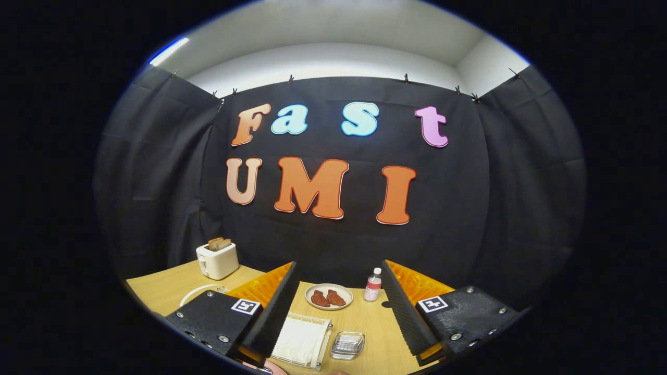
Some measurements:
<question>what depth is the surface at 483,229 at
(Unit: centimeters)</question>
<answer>Roughly 62.2 cm.</answer>
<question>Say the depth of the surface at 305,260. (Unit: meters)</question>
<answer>Roughly 0.750 m.</answer>
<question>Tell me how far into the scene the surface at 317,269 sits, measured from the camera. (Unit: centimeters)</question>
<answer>Roughly 73.9 cm.</answer>
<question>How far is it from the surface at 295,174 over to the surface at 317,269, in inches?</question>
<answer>Roughly 20.8 in.</answer>
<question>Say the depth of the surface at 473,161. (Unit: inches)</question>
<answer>Roughly 25.8 in.</answer>
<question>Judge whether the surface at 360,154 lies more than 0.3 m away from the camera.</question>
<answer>Yep.</answer>
